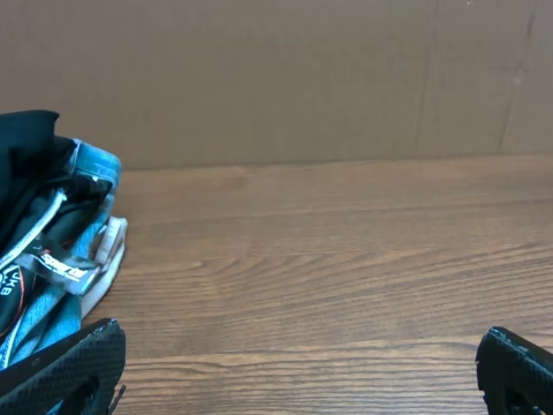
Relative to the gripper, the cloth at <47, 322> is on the left.
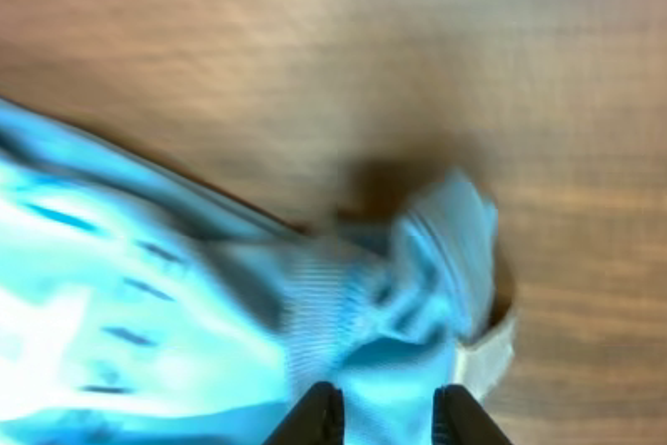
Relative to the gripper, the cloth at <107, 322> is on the left.
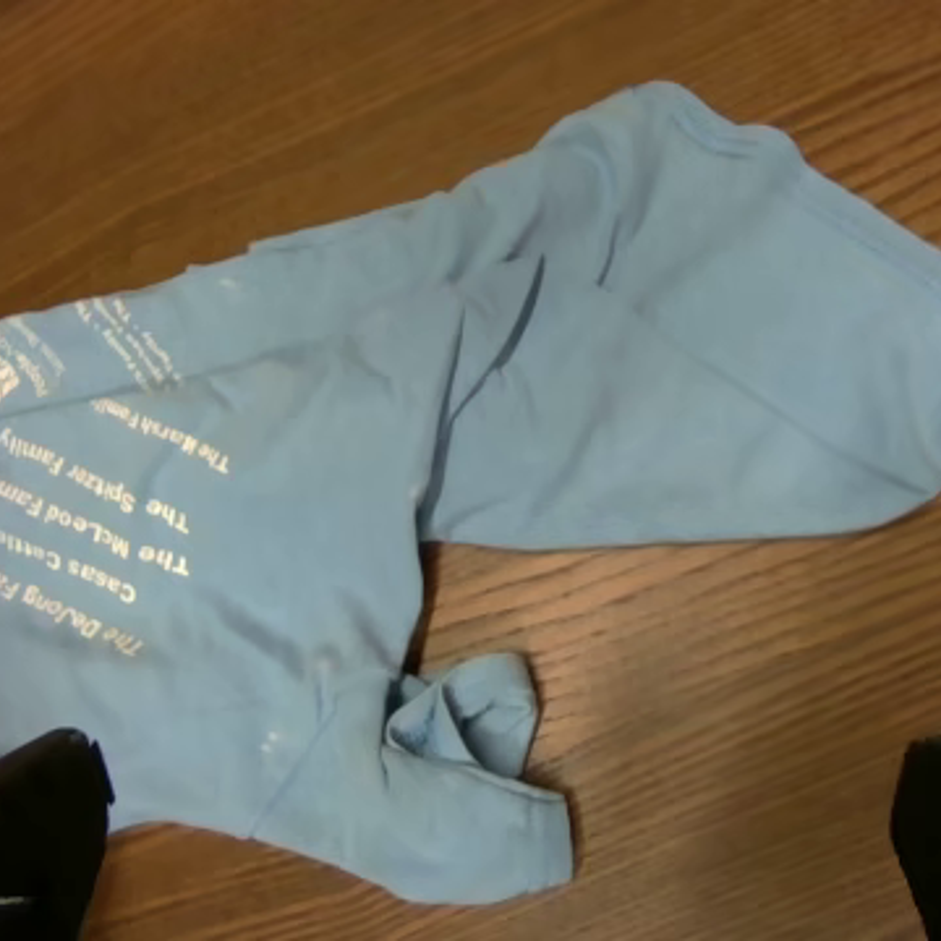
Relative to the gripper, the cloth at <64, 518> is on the left.
